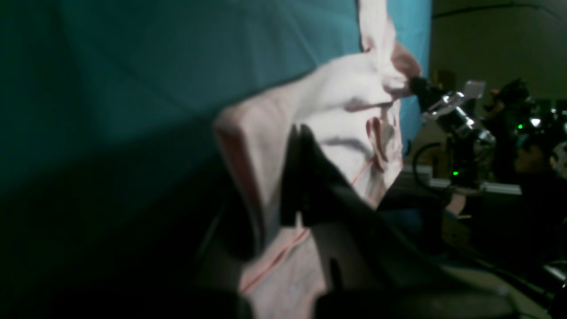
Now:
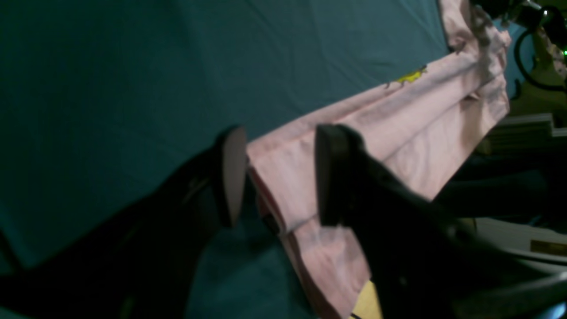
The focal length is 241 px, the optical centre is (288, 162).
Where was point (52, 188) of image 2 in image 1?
out of view
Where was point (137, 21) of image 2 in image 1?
[44, 153]
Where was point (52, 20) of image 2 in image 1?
out of view
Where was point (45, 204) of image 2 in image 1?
out of view
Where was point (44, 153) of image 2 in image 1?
out of view
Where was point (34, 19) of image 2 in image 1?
out of view
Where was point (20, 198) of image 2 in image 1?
out of view
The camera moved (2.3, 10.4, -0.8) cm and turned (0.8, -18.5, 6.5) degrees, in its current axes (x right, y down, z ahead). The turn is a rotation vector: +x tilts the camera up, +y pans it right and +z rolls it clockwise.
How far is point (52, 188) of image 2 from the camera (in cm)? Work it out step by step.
In image 1: out of view, so can't triangulate
Depth ≈ 13.8 cm
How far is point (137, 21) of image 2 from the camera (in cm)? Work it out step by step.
In image 1: (44, 153)
Lens distortion: small
With the camera's turn undone = (44, 153) rotated by (-0.8, 18.5, -6.5) degrees = (166, 176)
Disparity in y = 176 − 21 = 155 px
Pixels from centre = 176 − 162 = 14 px
Depth = (focal length × move down − pixels from centre × move ahead) ÷ disparity = (241 × 10.4 − 14 × (-0.8)) ÷ 155 = (2506.4 − (-11.2)) ÷ 155 = 2517.6 ÷ 155 = 16.2 cm
